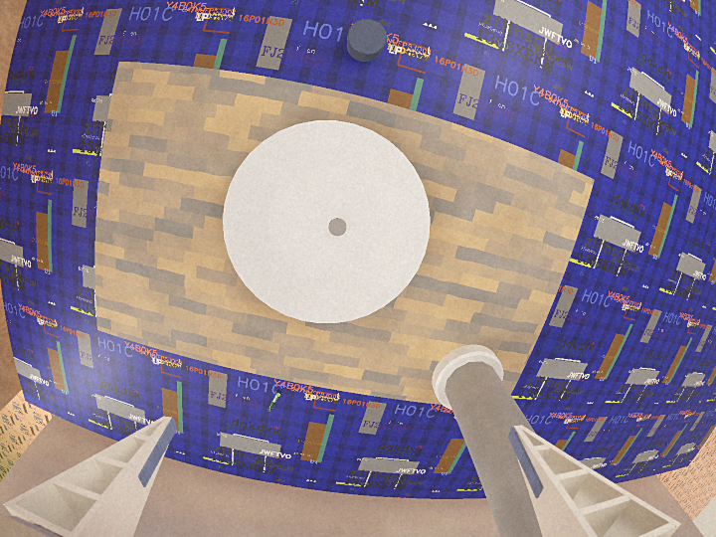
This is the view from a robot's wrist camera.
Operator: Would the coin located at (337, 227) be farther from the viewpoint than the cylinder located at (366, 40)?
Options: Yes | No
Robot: Yes
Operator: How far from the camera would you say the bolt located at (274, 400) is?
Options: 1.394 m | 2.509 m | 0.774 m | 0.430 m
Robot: 0.430 m
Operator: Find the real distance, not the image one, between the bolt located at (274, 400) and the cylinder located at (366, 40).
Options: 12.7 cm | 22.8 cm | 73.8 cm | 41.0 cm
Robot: 41.0 cm
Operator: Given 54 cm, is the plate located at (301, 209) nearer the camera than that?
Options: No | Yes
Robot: Yes
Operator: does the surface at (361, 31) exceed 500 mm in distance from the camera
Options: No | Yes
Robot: No
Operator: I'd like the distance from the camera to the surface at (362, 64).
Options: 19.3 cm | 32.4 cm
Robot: 32.4 cm
